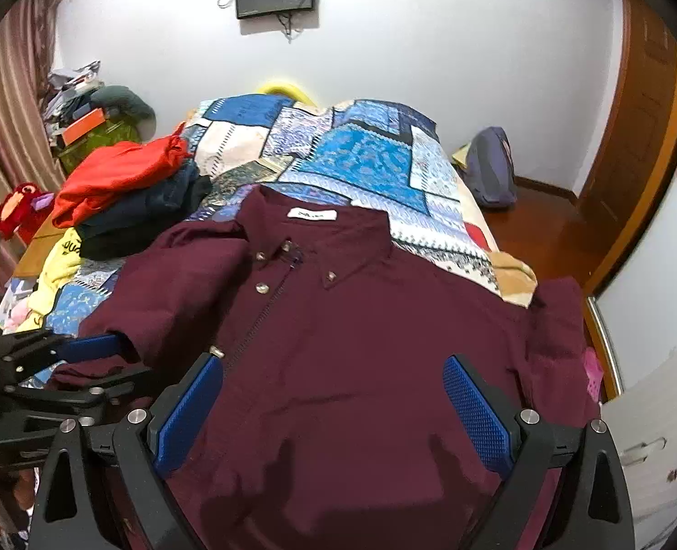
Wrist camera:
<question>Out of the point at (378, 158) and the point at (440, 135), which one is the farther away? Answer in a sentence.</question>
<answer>It would be the point at (440, 135).</answer>
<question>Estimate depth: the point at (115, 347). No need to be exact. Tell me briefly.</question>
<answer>Estimated at 161 mm.</answer>
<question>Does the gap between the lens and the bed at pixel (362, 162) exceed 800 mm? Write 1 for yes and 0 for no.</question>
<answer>0</answer>
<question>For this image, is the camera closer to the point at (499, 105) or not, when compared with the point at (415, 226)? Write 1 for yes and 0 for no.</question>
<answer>0</answer>
